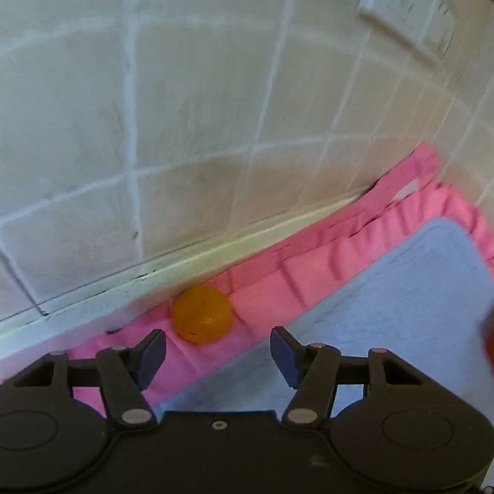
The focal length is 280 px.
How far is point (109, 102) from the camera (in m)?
0.093
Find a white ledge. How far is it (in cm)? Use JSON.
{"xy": [127, 292], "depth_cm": 18.9}
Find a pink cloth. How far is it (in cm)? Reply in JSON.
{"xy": [316, 274], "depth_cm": 23.9}
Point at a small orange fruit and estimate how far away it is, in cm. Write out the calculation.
Position in the image: (201, 320)
Endpoints: (171, 323), (233, 306)
Size in pixels = √((233 − 171)² + (323 − 306)²) = 64 px
Real size ≈ 4.5 cm
Distance = focal length × real size ÷ size in pixels = 280 × 4.5 ÷ 64 = 19.7 cm
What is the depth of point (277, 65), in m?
0.117
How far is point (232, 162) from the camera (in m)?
0.161
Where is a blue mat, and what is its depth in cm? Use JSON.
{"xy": [407, 304], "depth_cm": 23.8}
